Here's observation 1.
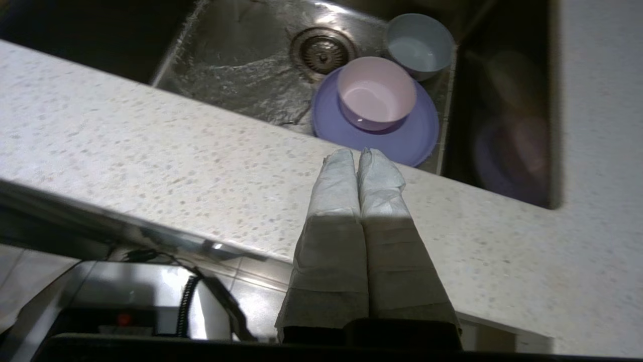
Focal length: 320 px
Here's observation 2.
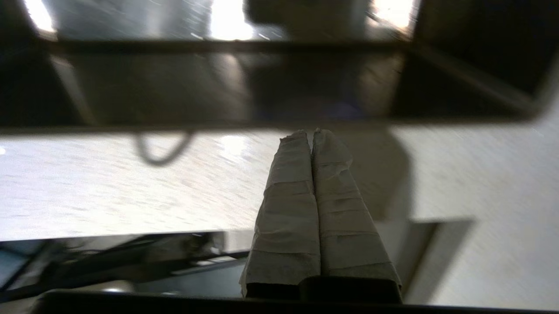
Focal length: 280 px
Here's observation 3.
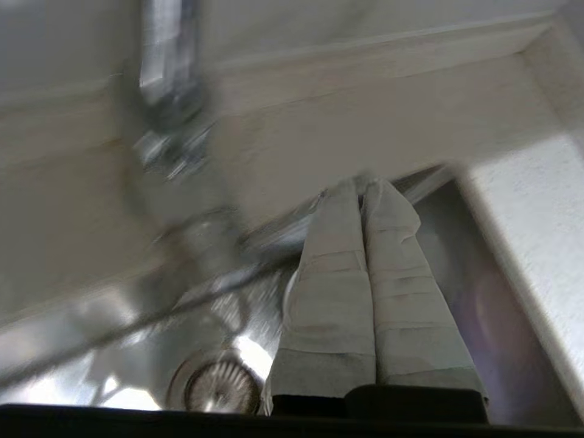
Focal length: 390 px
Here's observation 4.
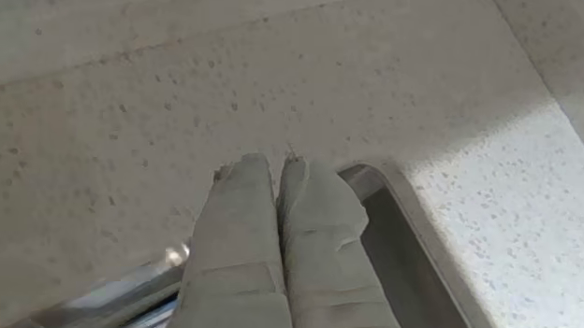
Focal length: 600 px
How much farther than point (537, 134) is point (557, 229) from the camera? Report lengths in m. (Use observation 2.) 0.063 meters.
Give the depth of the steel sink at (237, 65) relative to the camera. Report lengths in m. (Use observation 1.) 0.539 meters.
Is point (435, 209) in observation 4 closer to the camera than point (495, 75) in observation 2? No.
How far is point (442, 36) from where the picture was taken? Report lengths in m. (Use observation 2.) 0.331 meters.
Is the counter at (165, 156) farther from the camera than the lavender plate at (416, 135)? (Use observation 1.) No.
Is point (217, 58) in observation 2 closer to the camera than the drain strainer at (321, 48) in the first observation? Yes.
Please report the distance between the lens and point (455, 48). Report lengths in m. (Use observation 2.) 0.310 meters.
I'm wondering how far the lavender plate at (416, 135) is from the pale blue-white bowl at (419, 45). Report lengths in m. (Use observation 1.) 0.193 meters.
